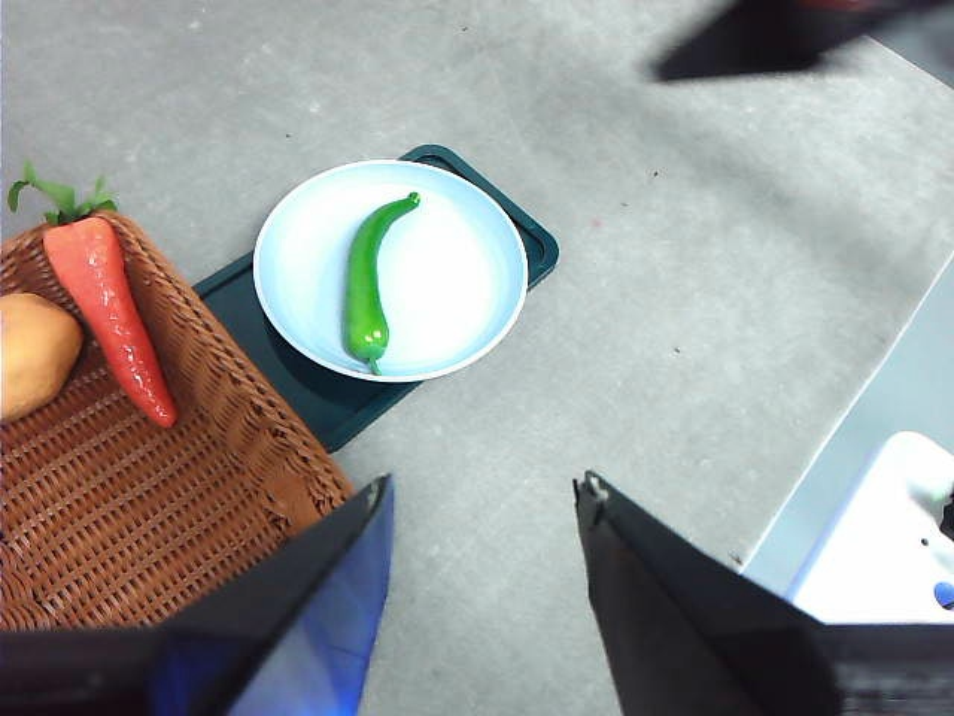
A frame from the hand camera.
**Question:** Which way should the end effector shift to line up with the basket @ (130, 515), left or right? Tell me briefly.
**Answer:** Hmm, left.

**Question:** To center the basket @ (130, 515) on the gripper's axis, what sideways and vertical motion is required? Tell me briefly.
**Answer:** Shift 0.212 meters left and 0.156 meters down.

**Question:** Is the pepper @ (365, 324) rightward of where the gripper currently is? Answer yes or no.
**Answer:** no

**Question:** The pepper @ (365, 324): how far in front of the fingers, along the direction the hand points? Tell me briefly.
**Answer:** Around 0.332 meters forward.

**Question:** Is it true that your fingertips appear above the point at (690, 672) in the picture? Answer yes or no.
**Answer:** Yes.

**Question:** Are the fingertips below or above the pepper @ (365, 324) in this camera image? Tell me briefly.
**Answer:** In the camera image, the fingertips are below the pepper @ (365, 324).

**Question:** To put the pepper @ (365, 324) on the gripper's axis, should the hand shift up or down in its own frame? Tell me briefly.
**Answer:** It's down.

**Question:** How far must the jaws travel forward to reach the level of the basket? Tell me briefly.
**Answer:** Around 0.239 meters forward.

